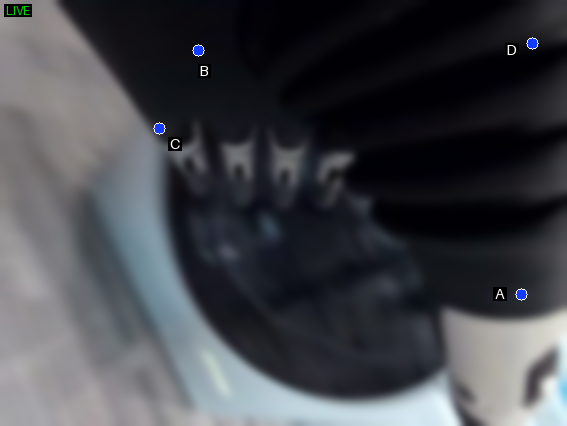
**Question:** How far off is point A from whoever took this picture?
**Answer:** 0.113 m

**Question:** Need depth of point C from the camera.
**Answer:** 0.105 m

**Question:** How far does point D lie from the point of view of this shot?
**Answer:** 0.043 m

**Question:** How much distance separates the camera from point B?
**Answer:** 0.062 m

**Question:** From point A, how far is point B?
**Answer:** 0.147 m

